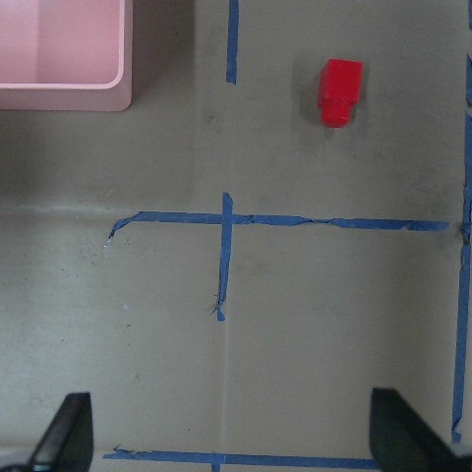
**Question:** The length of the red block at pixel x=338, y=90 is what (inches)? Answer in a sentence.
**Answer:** Tip to tip, the red block at pixel x=338, y=90 measures about 2.4in.

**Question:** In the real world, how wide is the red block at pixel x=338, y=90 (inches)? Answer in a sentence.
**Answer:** A grasp on the red block at pixel x=338, y=90 requires a jaw opening of about 1.4in.

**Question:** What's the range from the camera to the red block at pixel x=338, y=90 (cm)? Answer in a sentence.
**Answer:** The range from the camera to the red block at pixel x=338, y=90 is 42.1cm.

